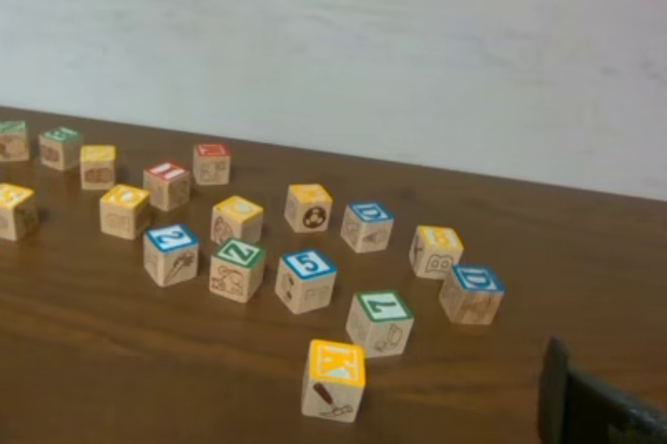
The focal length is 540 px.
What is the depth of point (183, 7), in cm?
55.7
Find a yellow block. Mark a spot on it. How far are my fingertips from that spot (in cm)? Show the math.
Where the fingertips would meet: at (256, 425), depth ≈ 9.5 cm
Yellow block: at (338, 368), depth ≈ 28.9 cm
Ahead = object depth − fingertip depth = 28.9 − 9.5 = 19.4 cm
Right of the fingertips ≈ 4.4 cm
Down from the fingertips ≈ 4.1 cm
Straight-line distance = √(ahead² + right² + down²) = √(19.4² + 4.4² + 4.1²) = 20.3 cm
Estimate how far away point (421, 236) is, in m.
0.42
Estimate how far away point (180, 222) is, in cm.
45.7
